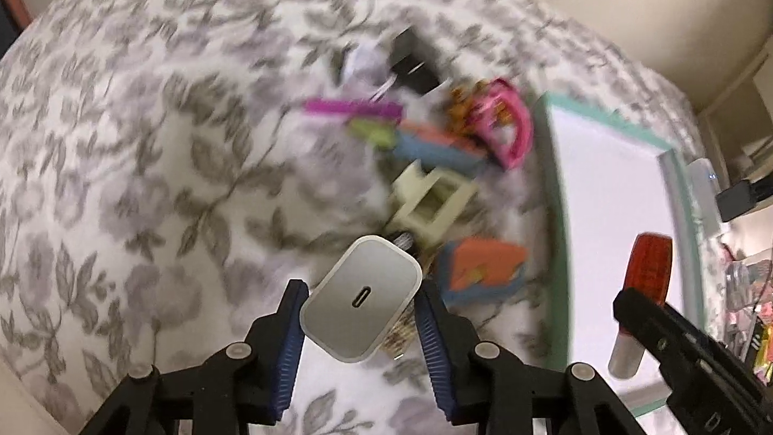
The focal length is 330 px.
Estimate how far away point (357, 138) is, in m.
0.26
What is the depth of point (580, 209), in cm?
25.2
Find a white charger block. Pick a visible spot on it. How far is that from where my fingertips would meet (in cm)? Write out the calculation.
Where the fingertips would meet: pixel (358, 290), depth ≈ 13.1 cm
White charger block: pixel (364, 294), depth ≈ 10.5 cm
Forward = object depth - fingertip depth = 10.5 - 13.1 = -2.6 cm
Right of the fingertips ≈ 0.2 cm
Down from the fingertips ≈ -0.5 cm
Distance = √(forward² + right² + down²) = √((-2.6)² + 0.2² + (-0.5)²) = 2.7 cm
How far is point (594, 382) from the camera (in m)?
0.06
